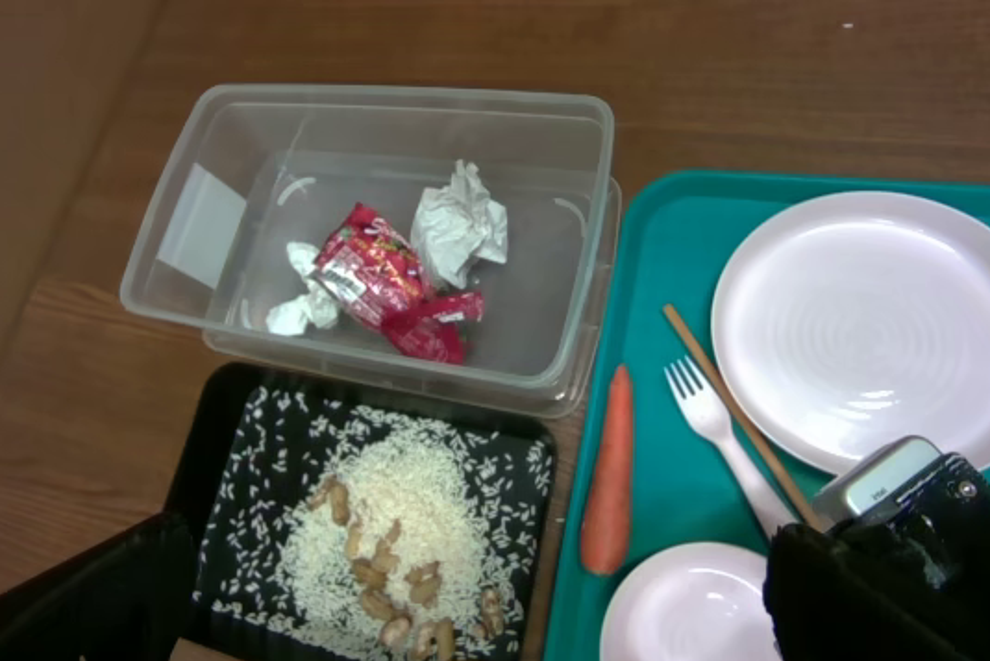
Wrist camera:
Q1. Give the end-effector-frame move to the black tray at [219, 630], all three parts.
A1. Using the gripper's own axes, the move from the fingertips to the black tray at [219, 630] is 188 millimeters to the left, 304 millimeters down and 218 millimeters forward.

Q2. Please estimate how far the plate at [885, 323] lies ahead of the gripper tips along its pointing axis.
A2. To be level with the plate at [885, 323], the gripper must still advance 270 millimeters.

Q3. Give me the depth of the teal tray at [696, 212].
A3. The camera is separated from the teal tray at [696, 212] by 430 millimeters.

Q4. Work out how far the gripper fingertips are from the orange carrot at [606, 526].
A4. The orange carrot is located 286 millimeters from the end effector's fingertips.

Q5. What's the camera depth reading for the white fork?
A5. The z-distance from the camera to the white fork is 387 millimeters.

Q6. left shift needed to align gripper with the teal tray at [696, 212]?
A6. no

Q7. I need to line up with the plate at [885, 323]. How far sideways?
A7. The arm's lateral step to align the jaws with the plate at [885, 323] is 253 millimeters to the right.

